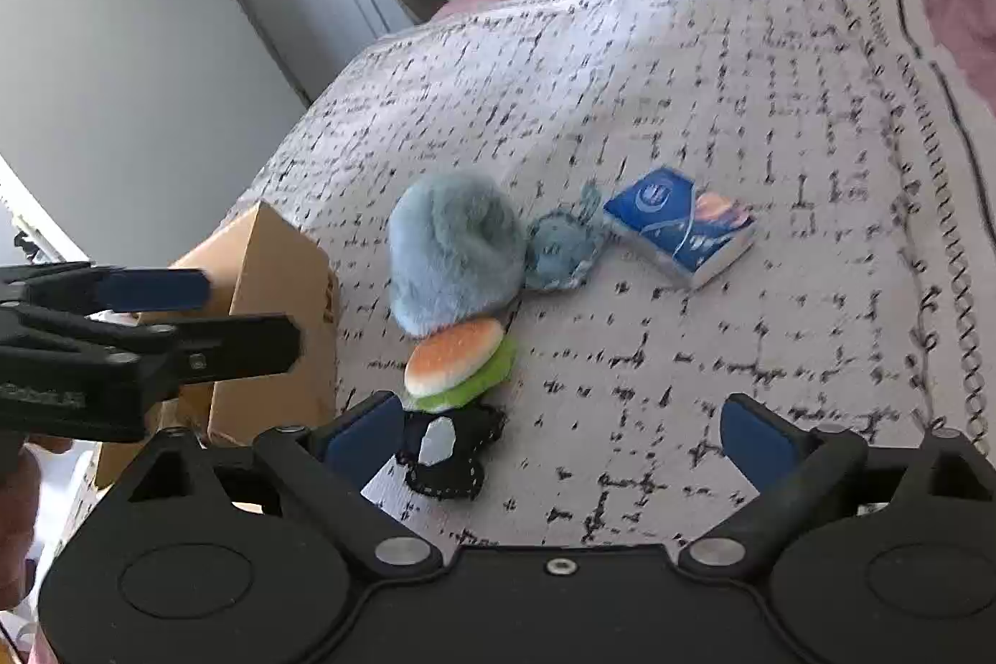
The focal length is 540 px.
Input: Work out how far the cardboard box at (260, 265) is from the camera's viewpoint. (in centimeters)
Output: 31.4
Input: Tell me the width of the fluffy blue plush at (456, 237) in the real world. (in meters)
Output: 0.077
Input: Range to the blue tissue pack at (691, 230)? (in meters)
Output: 0.276
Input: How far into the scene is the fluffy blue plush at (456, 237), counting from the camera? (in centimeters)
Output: 27.3
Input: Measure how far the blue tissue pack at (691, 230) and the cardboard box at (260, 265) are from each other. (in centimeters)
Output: 27.0
